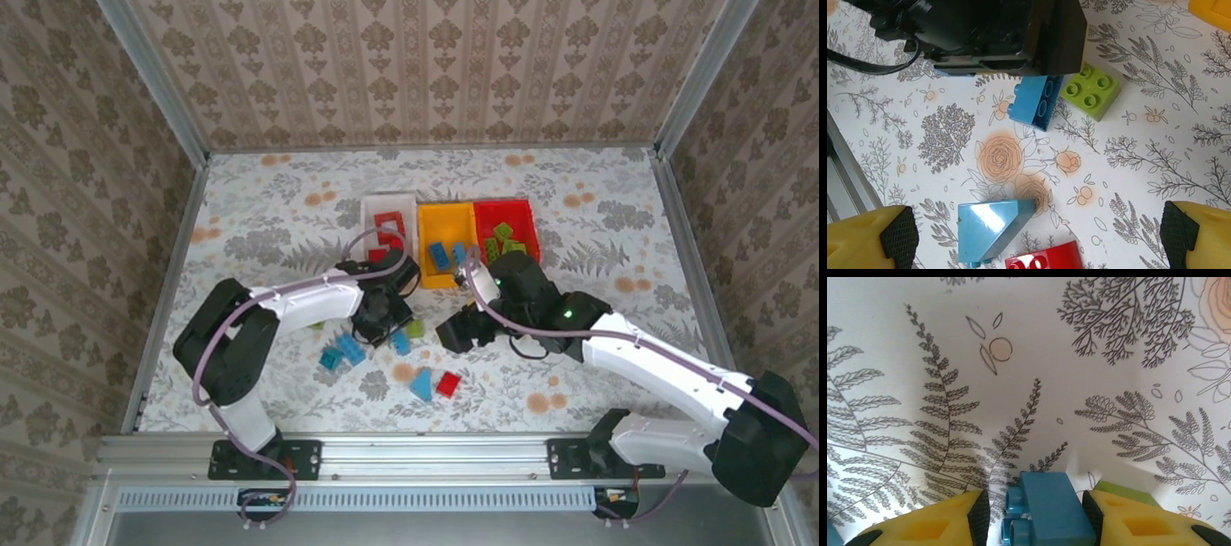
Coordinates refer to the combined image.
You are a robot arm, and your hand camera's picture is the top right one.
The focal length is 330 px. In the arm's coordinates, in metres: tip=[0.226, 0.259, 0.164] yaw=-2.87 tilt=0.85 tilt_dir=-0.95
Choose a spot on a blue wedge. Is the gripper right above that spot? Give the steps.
Blue wedge: pixel (991, 228)
Spot straight below the gripper: (1115, 213)
Gap right in the image ≈ -0.079 m
Gap up in the image ≈ -0.008 m
Image right, in the arm's axes = (cos(yaw), sin(yaw)) = (cos(-2.87), sin(-2.87)) = (-0.963, -0.268)
Image up, in the arm's axes = (-sin(yaw), cos(yaw)) = (0.268, -0.963)
Move = gap right · image right + gap up · image up = -0.079 · (-0.963, -0.268) + (-0.008) · (0.268, -0.963) = (0.074, 0.029) m
Target = tip + move = (0.226, 0.259) + (0.074, 0.029) = (0.300, 0.288) m
Length of the move = √(0.074² + 0.029²) = 0.079 m
Lined up (within 0.02 m)? 0.079 ≥ 0.02, so no
